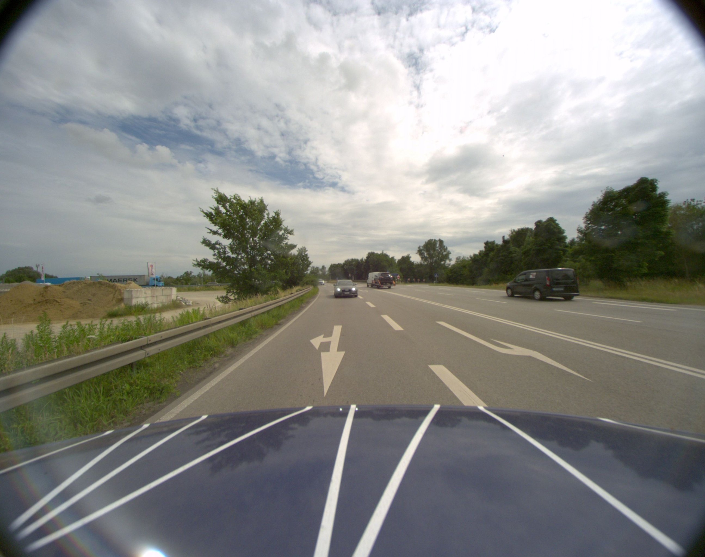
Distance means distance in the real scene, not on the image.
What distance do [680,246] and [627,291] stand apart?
41.5 feet

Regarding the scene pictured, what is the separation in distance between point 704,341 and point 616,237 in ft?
59.1

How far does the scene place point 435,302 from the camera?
50.4 ft

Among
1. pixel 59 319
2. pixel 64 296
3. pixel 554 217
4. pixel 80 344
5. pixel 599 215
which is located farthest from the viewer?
pixel 554 217

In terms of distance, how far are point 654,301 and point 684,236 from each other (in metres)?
16.6

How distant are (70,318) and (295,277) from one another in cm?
3554

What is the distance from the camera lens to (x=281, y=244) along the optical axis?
16961 millimetres

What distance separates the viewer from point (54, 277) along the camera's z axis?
2722 inches

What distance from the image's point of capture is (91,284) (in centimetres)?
2637

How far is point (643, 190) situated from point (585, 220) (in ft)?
11.5

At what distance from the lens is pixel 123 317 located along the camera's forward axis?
2231 centimetres

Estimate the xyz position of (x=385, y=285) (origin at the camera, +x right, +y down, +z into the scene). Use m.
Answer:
(4.00, 0.57, 31.95)

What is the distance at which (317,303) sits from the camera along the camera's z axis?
1668 cm

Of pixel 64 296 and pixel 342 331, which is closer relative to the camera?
pixel 342 331

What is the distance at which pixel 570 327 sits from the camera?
295 inches

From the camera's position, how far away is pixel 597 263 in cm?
1964

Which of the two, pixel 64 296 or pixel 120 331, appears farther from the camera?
pixel 64 296

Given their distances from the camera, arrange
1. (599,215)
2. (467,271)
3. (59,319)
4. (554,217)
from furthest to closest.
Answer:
1. (467,271)
2. (554,217)
3. (59,319)
4. (599,215)

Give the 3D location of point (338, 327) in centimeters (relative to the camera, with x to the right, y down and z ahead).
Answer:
(-53, 160, 858)

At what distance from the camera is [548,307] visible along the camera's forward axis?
12034 mm

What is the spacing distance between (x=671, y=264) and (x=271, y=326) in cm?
3692

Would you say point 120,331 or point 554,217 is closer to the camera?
point 120,331

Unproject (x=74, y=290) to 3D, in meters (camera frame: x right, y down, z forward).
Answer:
(-28.58, 0.92, 25.33)
